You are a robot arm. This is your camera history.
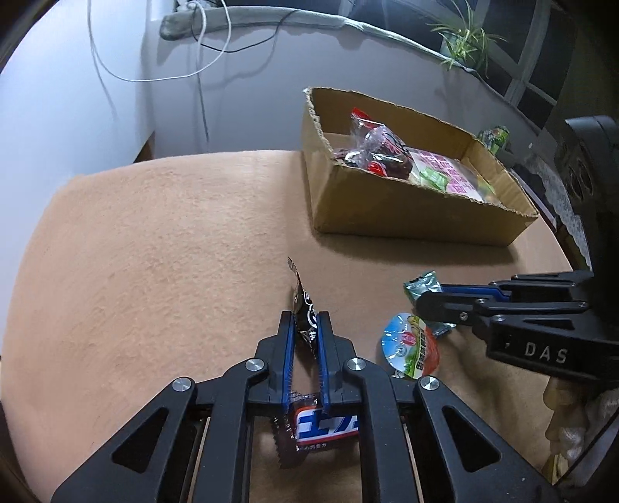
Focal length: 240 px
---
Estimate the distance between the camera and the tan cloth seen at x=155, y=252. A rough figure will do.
around 142 millimetres
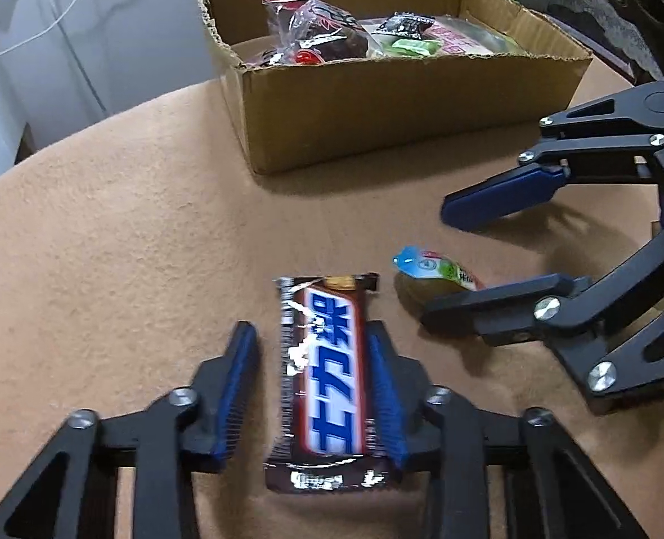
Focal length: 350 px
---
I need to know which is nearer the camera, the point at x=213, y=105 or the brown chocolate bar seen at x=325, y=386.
the brown chocolate bar seen at x=325, y=386
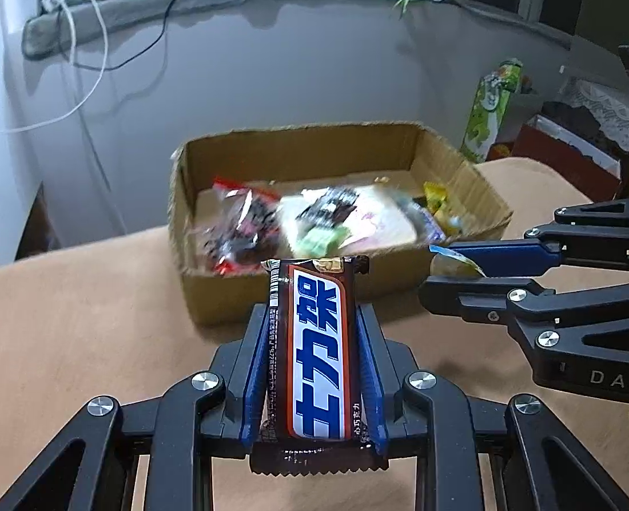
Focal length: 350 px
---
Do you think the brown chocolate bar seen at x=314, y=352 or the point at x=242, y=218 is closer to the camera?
the brown chocolate bar seen at x=314, y=352
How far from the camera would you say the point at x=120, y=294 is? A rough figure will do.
around 251 millimetres
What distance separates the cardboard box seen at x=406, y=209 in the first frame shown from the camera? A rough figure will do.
around 147 millimetres
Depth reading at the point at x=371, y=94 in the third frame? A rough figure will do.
around 744 millimetres
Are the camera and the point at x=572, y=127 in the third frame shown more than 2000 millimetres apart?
nope
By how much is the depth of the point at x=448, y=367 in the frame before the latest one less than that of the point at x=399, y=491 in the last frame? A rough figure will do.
46 millimetres
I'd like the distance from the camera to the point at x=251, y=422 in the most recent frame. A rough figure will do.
around 77 millimetres
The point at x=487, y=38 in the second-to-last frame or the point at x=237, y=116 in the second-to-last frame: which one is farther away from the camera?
the point at x=487, y=38 in the second-to-last frame
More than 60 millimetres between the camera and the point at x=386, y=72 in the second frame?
yep
